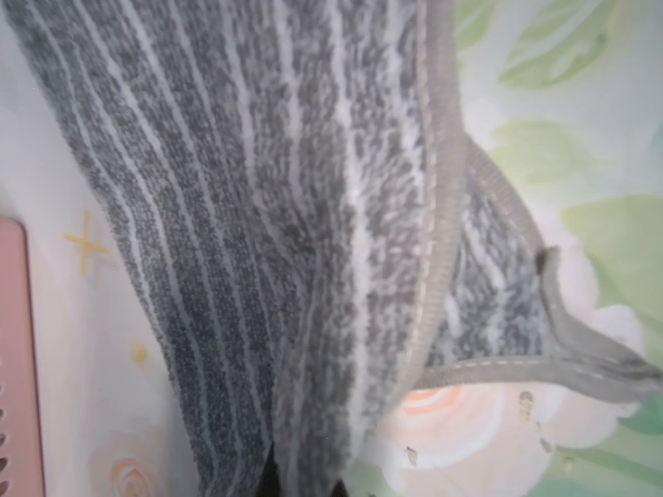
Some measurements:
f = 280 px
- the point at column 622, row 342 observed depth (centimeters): 9.8
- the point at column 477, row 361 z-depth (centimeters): 10.1
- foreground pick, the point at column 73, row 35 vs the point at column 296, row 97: point at column 296, row 97
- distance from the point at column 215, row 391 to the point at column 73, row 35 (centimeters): 15.1
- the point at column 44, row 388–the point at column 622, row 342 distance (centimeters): 28.1
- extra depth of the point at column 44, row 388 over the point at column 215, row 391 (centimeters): 2.6
